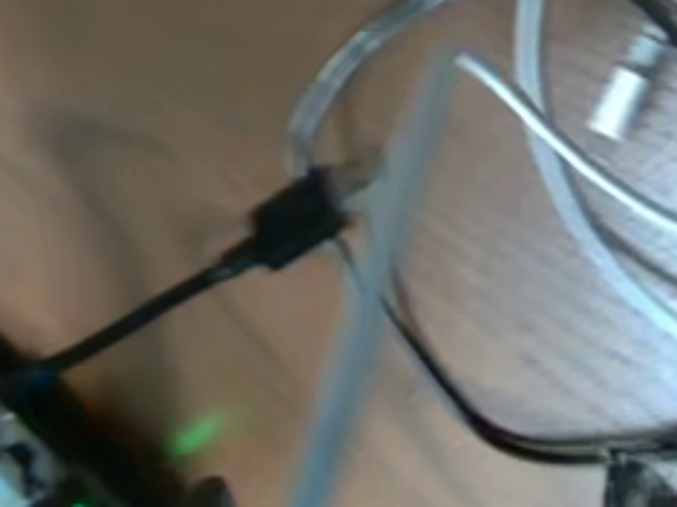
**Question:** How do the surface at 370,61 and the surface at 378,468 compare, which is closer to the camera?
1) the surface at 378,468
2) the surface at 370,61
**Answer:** 2

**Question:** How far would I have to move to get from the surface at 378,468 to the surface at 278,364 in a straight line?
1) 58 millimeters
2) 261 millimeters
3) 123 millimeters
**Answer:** 1

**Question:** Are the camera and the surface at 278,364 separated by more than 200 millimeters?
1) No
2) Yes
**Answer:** 2

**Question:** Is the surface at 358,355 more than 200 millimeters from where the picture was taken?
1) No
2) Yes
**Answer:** 2

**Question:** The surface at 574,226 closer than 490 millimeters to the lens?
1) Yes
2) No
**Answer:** 1

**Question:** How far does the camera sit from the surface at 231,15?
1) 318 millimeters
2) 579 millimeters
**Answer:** 1

